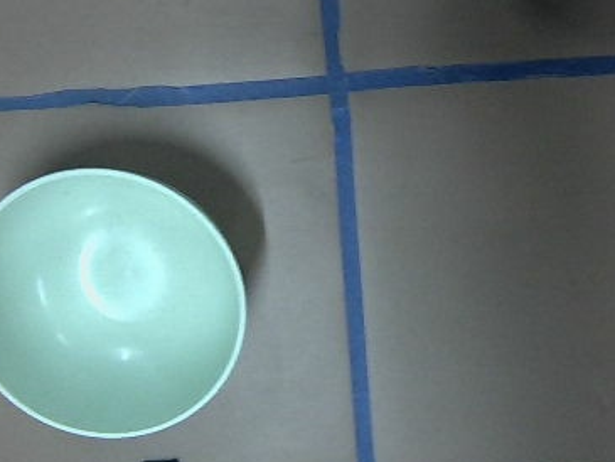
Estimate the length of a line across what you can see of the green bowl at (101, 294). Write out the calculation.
Actual size ≈ 13.3 cm
Opposite edges: (101, 169), (101, 435)
Apparent size = 435 − 169 = 266 px
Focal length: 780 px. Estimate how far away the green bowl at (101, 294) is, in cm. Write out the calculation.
Distance = focal length × actual size ÷ apparent size = 780 × 13.3 ÷ 266 = 39.0 cm
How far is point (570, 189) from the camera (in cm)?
42.9
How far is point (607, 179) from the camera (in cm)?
42.8
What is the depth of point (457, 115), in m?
0.418
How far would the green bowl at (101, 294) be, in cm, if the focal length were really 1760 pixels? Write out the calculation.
Distance = focal length × actual size ÷ apparent size = 1760 × 13.3 ÷ 266 = 88.0 cm
